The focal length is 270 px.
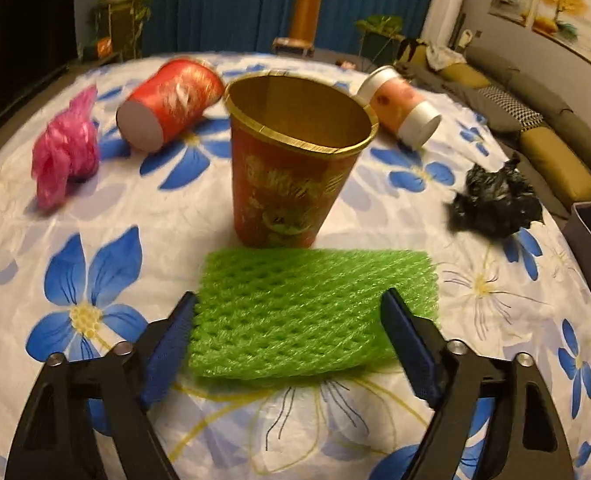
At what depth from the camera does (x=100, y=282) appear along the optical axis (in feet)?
0.394

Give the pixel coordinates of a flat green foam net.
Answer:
[311, 310]

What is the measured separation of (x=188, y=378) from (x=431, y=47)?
297.8 cm

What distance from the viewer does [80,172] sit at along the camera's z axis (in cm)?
15.2

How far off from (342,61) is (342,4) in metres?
1.938

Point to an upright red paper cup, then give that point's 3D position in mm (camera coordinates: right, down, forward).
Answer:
[293, 174], at (-1, -24, 96)

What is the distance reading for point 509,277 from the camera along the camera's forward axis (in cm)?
17.5

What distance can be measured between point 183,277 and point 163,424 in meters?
0.078

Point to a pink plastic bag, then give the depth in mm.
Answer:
[65,151], 128 mm

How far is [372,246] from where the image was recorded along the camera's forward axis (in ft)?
0.560

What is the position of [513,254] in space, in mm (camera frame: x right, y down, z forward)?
(209, 17, 194)

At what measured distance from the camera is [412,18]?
2110mm

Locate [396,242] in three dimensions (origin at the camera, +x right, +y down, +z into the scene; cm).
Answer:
(7.0, 0.2, 17.6)

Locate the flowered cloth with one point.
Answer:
[31,253]

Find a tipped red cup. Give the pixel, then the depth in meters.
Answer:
(171, 104), 0.170 meters

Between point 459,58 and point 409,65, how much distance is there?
0.582m

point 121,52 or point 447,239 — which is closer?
point 447,239

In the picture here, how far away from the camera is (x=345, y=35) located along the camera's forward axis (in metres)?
2.361

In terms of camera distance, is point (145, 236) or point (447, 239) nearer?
point (145, 236)

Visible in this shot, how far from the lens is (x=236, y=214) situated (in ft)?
0.472

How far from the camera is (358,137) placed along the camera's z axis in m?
0.111

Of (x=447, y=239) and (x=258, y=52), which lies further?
(x=258, y=52)
